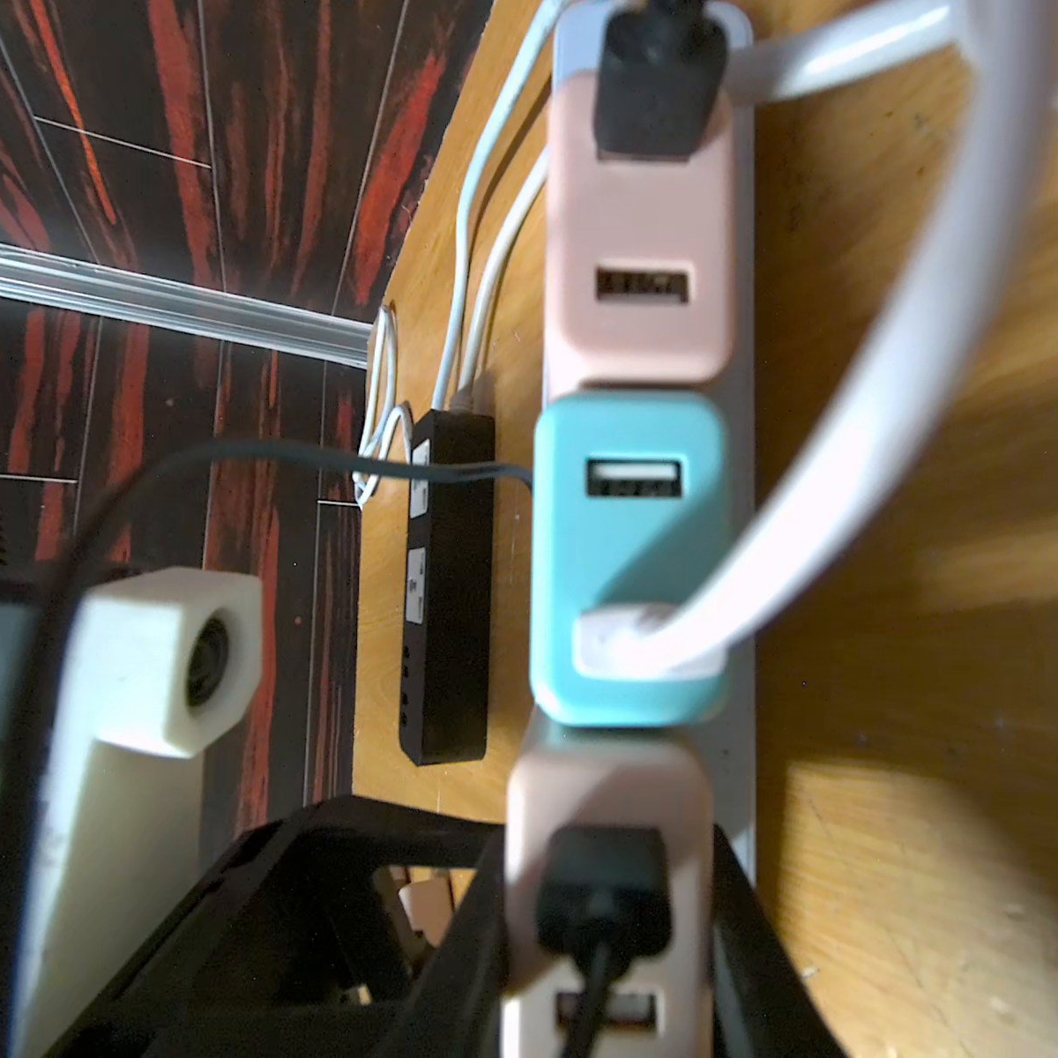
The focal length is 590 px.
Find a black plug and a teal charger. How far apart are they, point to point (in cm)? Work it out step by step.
Black plug: at (602, 901), depth ≈ 6.6 cm
Teal charger: at (631, 450), depth ≈ 7.9 cm
Gap across the image ≈ 4.8 cm
Depth gap = 7.9 - 6.6 = 1.3 cm
Total distance = √(gap across the image² + depth gap²) = √(4.8² + 1.3²) = 5.0 cm
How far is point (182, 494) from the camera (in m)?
0.65
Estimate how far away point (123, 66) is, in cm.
39.5
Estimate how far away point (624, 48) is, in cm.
7.5
